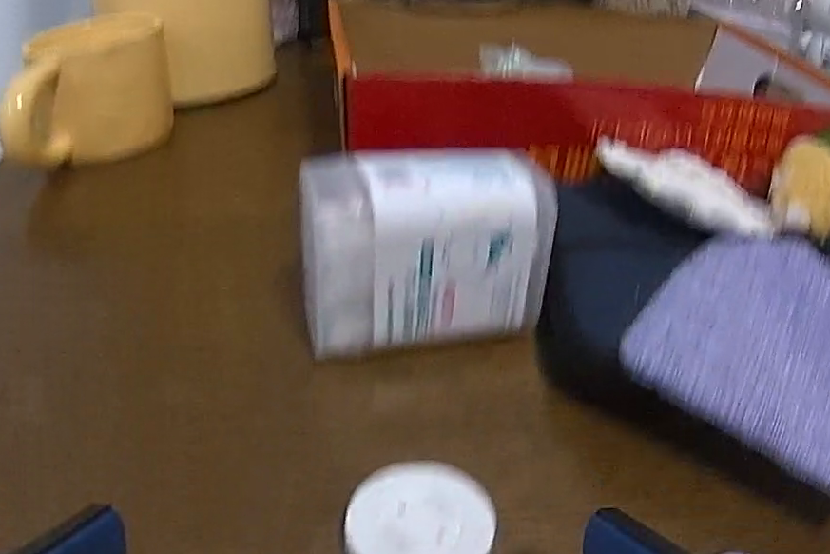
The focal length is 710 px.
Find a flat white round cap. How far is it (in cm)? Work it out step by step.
Location: (418, 544)
Opposite edges: (342, 534), (495, 534)
Size in pixels = 495 - 342 = 153 px
Real size ≈ 4.1 cm
Depth = focal length × real size / size in pixels = 710 × 4.1 / 153 = 19.0 cm
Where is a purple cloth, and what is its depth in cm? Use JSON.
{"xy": [774, 353], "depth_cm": 21.2}
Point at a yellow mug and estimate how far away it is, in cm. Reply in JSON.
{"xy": [97, 88], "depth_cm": 39.0}
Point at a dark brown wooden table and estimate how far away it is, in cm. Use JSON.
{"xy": [89, 346], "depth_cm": 26.7}
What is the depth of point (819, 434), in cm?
18.5
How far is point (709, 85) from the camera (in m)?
0.511
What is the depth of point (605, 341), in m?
0.221
